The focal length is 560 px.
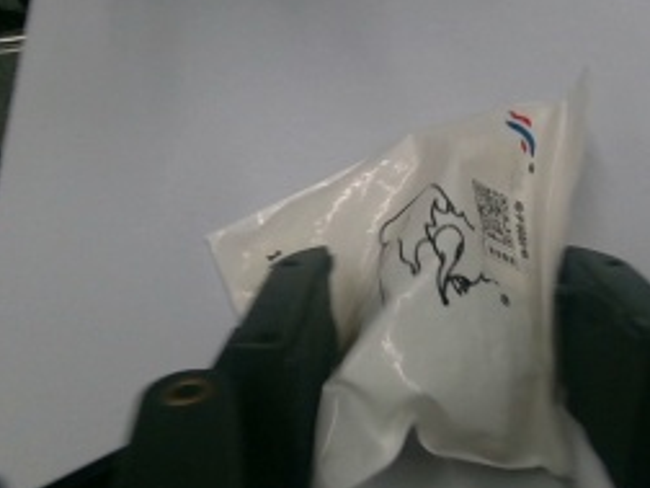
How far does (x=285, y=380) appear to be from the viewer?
0.211 feet

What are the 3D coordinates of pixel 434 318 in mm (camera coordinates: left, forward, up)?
(-15, 77, -10)

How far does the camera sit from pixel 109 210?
0.129 m

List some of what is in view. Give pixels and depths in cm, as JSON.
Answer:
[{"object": "white packet", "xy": [457, 298], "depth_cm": 7.8}]

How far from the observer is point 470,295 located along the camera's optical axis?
0.258 ft

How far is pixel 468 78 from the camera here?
0.442 feet

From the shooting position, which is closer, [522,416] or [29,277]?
[522,416]

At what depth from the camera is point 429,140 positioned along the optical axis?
101 millimetres

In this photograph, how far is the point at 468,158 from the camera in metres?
0.095

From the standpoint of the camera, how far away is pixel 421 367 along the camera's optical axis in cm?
7.3

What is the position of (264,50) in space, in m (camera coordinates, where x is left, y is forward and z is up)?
(0.015, 0.146, 0.049)

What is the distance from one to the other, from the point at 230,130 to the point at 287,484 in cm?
9.0

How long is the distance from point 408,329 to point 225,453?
0.103 feet

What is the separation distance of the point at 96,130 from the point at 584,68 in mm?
118

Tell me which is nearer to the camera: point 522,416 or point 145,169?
point 522,416

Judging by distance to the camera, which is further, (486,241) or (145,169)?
(145,169)

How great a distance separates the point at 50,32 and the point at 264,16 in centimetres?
5.6

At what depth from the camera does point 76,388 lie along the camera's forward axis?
0.365ft
